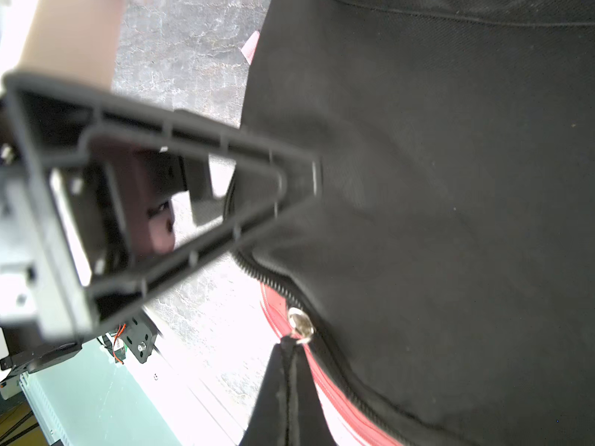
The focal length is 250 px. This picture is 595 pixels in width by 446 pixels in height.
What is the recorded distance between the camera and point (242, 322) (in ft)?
1.03

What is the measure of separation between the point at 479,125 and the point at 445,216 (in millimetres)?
52

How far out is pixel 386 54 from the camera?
0.17 metres

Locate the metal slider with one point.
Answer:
[300, 324]

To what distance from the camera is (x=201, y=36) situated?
11.79 inches

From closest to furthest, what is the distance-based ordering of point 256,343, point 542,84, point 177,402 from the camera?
point 542,84 < point 256,343 < point 177,402

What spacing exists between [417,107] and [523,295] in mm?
118

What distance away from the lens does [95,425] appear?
1.717 ft

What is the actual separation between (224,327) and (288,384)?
0.937ft

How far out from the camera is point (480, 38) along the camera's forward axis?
0.489ft

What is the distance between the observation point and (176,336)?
376mm

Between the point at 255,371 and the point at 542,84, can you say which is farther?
the point at 255,371

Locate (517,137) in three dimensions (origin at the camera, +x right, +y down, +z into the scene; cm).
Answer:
(12.3, -4.5, 14.7)

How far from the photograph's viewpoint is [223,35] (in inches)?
11.23

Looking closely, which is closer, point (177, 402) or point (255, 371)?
point (255, 371)

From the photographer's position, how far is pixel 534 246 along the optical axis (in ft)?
0.48

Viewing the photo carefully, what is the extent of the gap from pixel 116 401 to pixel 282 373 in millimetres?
593

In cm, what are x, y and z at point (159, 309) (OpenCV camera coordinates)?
(-22.0, 12.8, 38.8)
